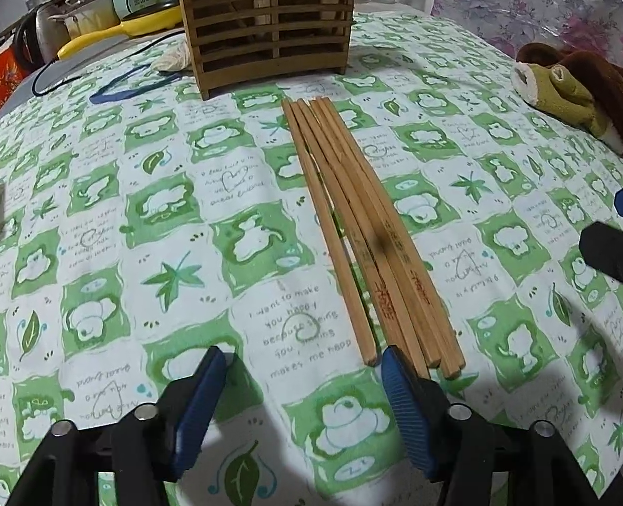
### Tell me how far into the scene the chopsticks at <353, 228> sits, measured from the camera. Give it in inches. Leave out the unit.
6.0

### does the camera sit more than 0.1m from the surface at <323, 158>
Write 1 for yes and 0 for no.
1

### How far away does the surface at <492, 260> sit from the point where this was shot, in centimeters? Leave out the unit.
15.1

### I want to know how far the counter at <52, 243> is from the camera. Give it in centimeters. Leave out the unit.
14.5

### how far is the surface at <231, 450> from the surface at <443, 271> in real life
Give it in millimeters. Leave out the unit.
127

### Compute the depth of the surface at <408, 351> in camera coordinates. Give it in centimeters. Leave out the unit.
12.0

